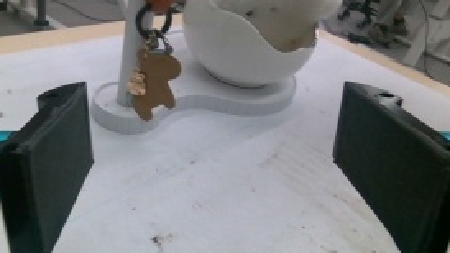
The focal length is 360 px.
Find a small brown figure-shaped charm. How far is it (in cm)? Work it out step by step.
Position in the image: (160, 64)
Opposite edges: (150, 119), (160, 53)
Span in pixels = √((160 - 150)² + (119 - 53)²) = 67 px
Real span ≈ 5.1 cm
Distance from the camera = focal length · real span / span in pixels = 360 · 5.1 / 67 = 27.4 cm
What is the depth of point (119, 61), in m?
0.380
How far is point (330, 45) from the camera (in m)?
0.590
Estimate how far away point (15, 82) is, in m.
0.306
